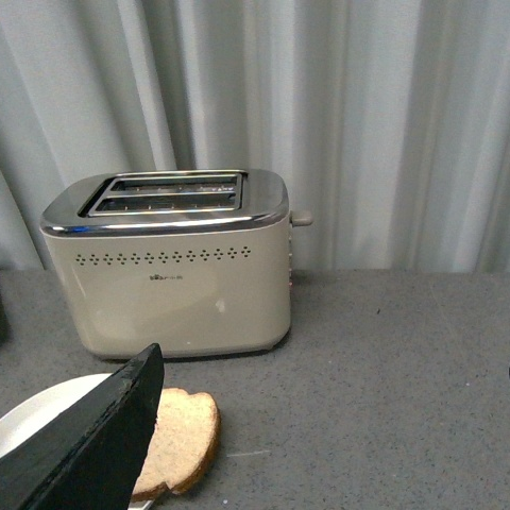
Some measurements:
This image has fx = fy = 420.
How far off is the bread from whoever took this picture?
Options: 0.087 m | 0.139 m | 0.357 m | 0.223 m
0.357 m

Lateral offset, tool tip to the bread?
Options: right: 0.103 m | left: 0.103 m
left: 0.103 m

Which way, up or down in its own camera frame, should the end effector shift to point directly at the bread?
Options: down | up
down

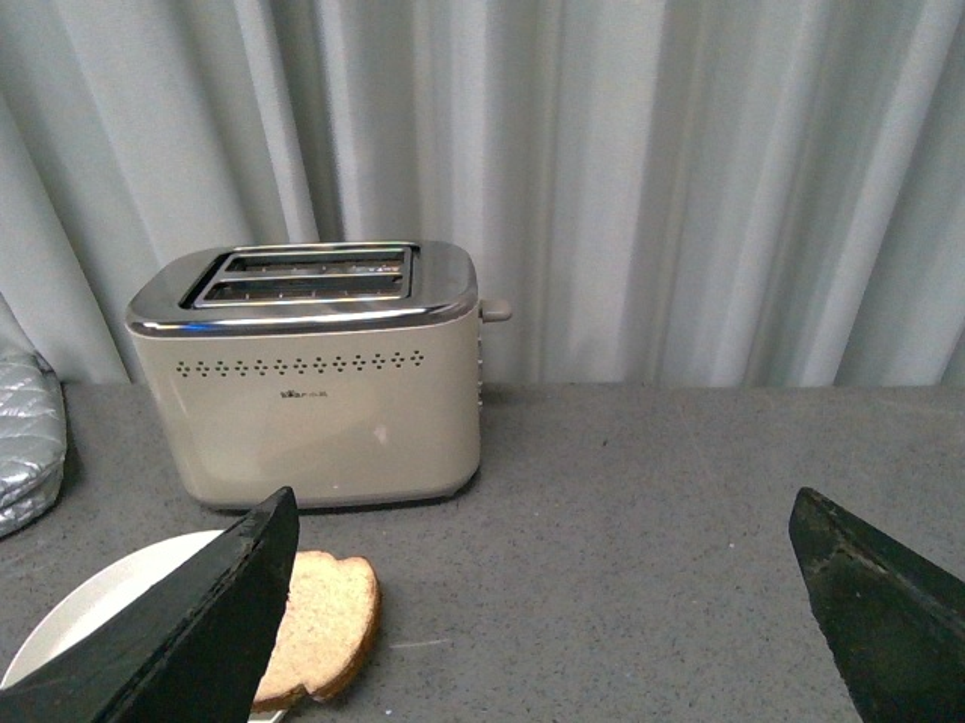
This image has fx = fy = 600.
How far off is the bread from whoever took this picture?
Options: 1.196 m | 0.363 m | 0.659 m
0.363 m

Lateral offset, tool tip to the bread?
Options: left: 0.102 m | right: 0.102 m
left: 0.102 m

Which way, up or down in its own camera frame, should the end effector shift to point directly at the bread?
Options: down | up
down

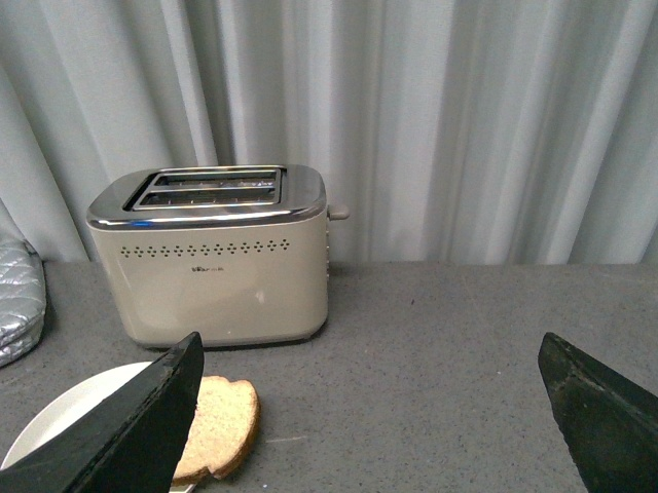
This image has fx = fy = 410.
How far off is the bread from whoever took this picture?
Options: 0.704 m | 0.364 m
0.364 m

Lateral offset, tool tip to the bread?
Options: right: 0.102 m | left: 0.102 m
left: 0.102 m

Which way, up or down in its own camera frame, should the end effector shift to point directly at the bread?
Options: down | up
down

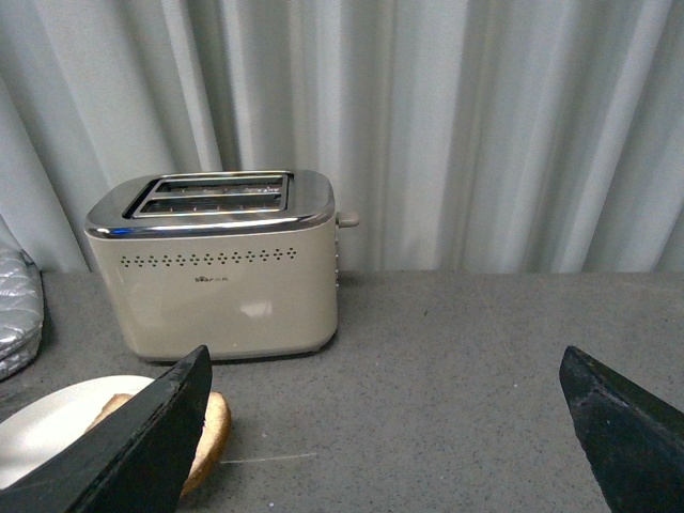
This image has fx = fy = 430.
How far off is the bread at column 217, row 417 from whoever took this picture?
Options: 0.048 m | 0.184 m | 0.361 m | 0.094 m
0.361 m

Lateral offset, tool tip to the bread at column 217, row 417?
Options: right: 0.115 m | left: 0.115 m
left: 0.115 m

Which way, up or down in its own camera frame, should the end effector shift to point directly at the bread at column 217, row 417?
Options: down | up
down

